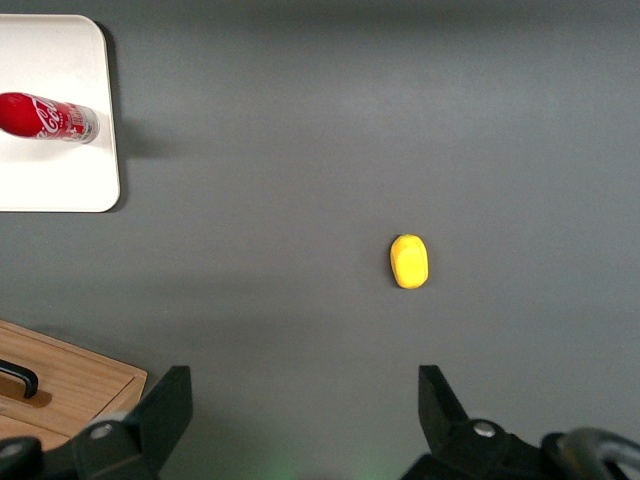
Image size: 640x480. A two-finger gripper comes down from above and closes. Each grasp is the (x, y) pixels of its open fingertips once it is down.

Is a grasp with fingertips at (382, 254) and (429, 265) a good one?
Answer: Yes

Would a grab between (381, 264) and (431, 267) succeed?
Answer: Yes

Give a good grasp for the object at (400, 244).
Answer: [[382, 260], [430, 257]]

